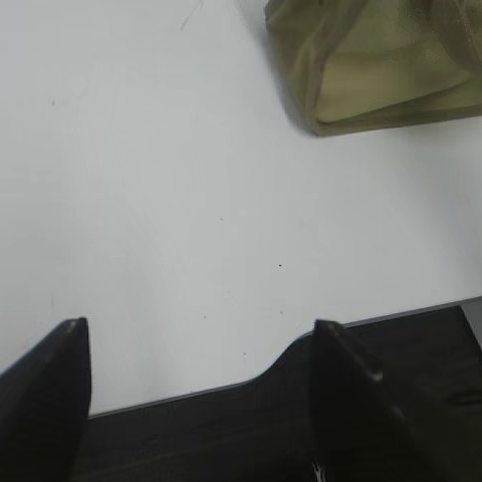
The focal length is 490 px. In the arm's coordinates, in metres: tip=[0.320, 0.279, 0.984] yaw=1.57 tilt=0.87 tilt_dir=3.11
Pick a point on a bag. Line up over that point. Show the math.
Bag: at (381, 80)
Spot straight below the gripper: (180, 440)
Gap right in the picture ≈ 0.148 m
Gap up in the picture ≈ 0.251 m
Picture right, in the arm's axes = (cos(yaw), sin(yaw)) = (cos(1.57), sin(1.57)) = (0.001, 1.000)
Picture up, in the arm's axes = (-sin(yaw), cos(yaw)) = (-1.000, 0.001)
Move = gap right * picture right + gap up * picture up = 0.148 * (0.001, 1.000) + 0.251 * (-1.000, 0.001) = (-0.251, 0.148) m
Target = tip + move = (0.320, 0.279) + (-0.251, 0.148) = (0.069, 0.427) m
Length of the move = sqrt((-0.251)^2 + 0.148^2) = 0.291 m
Lined up before the move (within 0.02 m)? 0.291 >= 0.02, so no
